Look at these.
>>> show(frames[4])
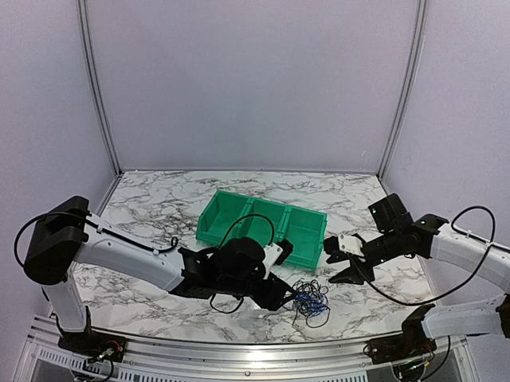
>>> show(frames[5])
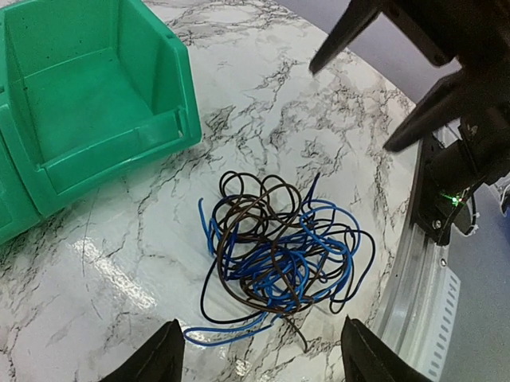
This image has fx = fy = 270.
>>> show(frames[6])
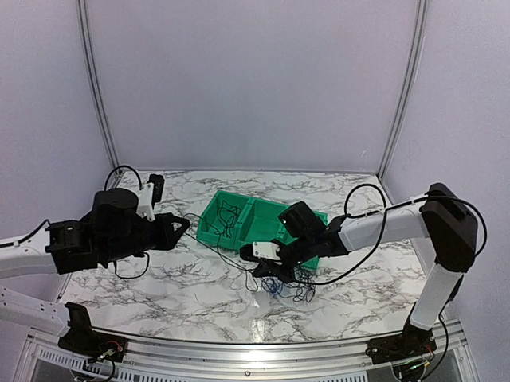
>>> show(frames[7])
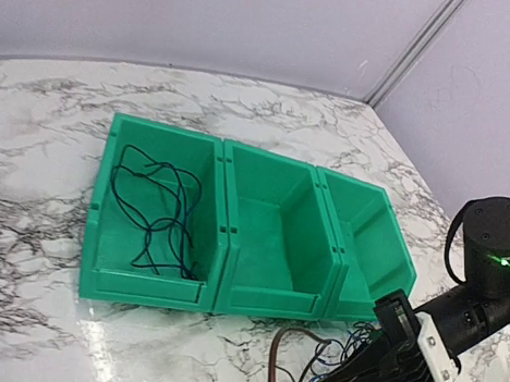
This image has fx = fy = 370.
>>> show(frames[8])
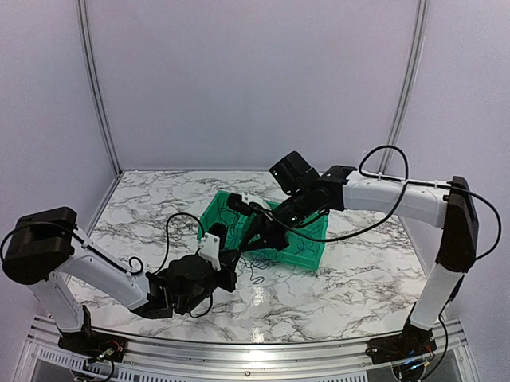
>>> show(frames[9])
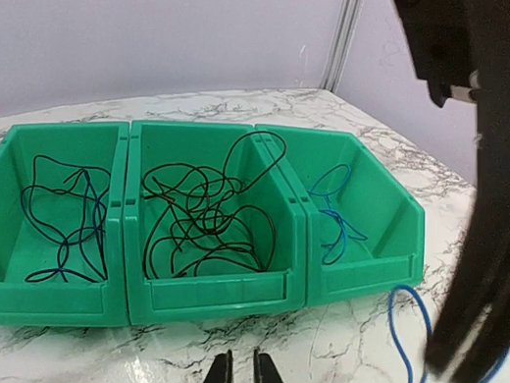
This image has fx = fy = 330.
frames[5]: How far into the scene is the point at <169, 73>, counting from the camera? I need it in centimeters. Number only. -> 15.8
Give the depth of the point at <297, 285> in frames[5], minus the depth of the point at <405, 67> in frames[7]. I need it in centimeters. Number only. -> -66.2
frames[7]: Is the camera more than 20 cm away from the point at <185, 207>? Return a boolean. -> true
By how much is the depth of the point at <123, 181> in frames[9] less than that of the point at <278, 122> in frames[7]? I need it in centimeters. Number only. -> 41.3
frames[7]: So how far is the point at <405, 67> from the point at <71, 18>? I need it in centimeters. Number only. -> 74.3
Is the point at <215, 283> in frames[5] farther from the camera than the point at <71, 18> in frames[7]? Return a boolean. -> false
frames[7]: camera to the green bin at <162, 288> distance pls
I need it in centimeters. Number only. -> 30.0
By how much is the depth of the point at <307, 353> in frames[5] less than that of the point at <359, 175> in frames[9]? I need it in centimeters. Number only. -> 16.9
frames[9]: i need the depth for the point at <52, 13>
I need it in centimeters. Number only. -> 39.8
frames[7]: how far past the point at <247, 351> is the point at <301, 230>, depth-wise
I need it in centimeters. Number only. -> 8.5
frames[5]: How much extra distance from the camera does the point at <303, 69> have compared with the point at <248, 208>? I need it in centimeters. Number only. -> 12.4
